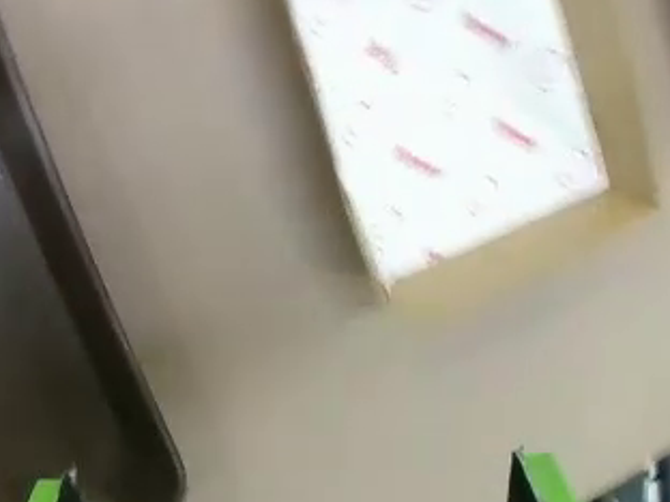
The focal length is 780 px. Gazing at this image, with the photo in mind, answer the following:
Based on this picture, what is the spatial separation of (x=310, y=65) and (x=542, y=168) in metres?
0.114

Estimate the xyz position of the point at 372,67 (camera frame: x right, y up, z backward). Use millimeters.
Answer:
(15, 70, -293)

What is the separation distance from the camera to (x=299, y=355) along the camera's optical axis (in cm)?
31.0

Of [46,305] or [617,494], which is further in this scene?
[617,494]

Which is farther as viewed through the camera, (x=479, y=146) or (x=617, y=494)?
(x=617, y=494)

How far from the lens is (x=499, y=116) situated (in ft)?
1.033

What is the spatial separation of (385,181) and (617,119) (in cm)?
10.5

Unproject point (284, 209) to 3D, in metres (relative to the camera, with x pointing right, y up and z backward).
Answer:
(-0.019, 0.016, -0.295)

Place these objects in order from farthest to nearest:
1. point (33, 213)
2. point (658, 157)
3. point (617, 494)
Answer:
point (617, 494)
point (658, 157)
point (33, 213)

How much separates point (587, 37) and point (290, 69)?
12.7 centimetres

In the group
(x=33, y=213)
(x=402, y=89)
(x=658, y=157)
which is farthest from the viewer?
(x=658, y=157)

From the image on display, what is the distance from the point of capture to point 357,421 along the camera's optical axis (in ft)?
1.063

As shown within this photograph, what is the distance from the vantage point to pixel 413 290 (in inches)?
12.35

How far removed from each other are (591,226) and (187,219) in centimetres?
17.2

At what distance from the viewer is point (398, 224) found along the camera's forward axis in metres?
0.309

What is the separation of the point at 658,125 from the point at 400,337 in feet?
0.516

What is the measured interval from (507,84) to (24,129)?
192mm

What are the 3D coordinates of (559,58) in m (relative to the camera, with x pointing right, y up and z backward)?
(0.097, 0.082, -0.318)

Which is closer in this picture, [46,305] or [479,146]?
[46,305]

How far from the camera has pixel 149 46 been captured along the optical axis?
0.878 ft

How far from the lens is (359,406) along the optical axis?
0.322 m

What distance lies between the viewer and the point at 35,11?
25.3cm

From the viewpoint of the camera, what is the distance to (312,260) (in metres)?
0.303
